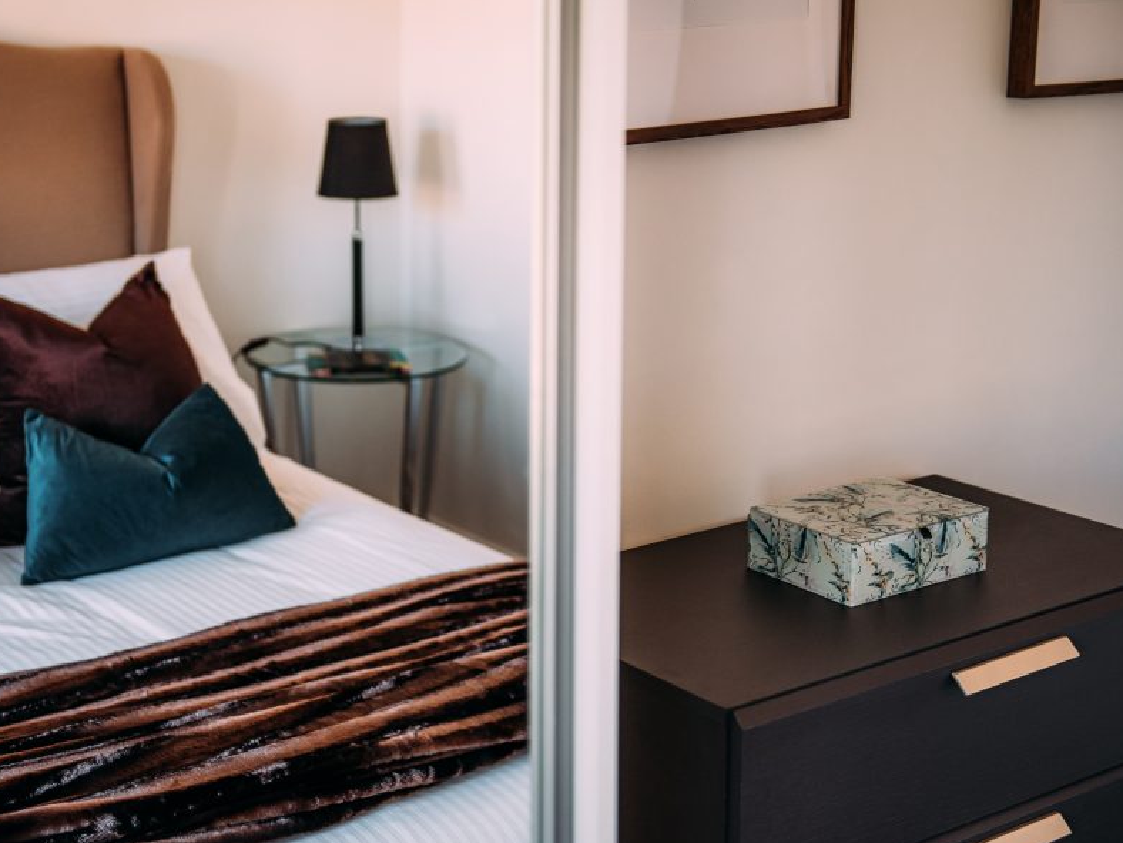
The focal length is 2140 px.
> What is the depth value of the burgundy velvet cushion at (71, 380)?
~399 cm
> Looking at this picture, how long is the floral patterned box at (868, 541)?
~33 cm
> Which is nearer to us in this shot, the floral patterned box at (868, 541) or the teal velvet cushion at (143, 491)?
the floral patterned box
